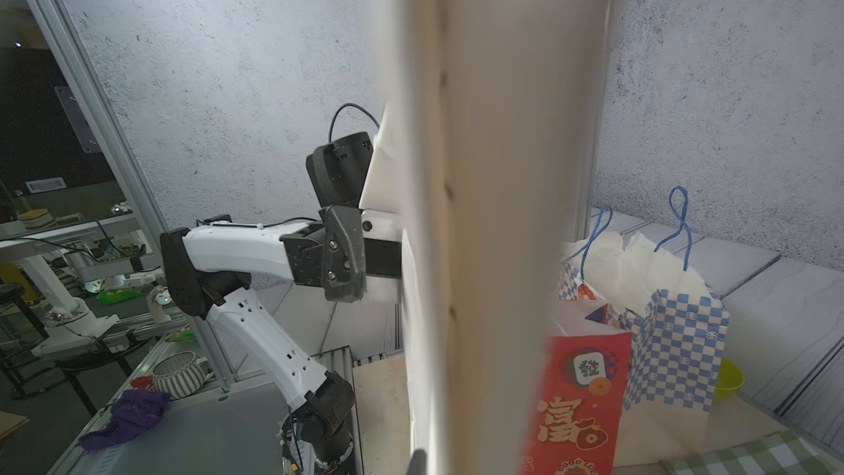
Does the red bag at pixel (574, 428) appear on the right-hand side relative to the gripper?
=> Yes
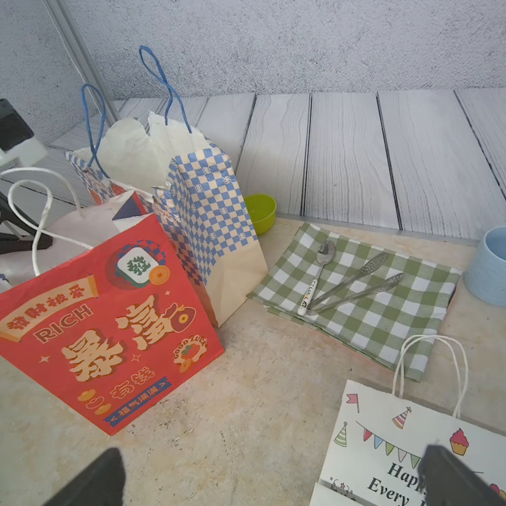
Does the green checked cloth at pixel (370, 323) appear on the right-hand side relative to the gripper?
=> Yes
